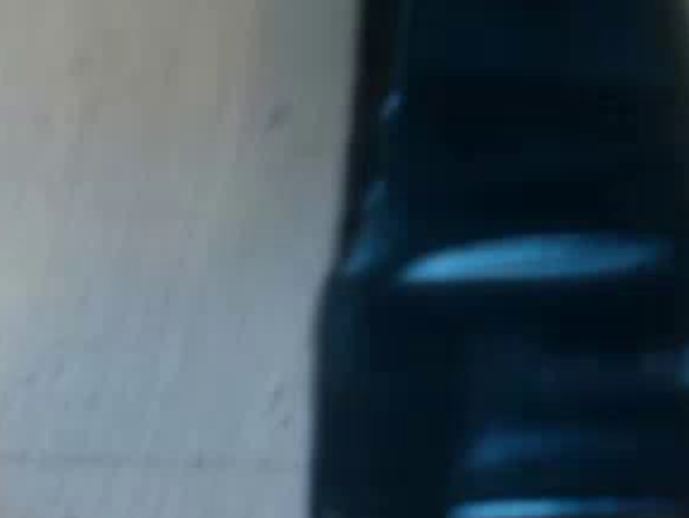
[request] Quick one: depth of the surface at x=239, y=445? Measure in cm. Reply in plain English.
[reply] The depth is 24.1 cm.
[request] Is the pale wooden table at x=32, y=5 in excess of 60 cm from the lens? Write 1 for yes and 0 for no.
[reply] 0
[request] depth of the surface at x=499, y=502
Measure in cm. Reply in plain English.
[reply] 8.8 cm from the camera.
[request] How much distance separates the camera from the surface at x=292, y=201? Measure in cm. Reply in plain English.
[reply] That's 25.2 cm.
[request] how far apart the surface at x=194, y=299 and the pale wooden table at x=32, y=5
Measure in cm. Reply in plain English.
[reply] That's roughly 6.4 cm.
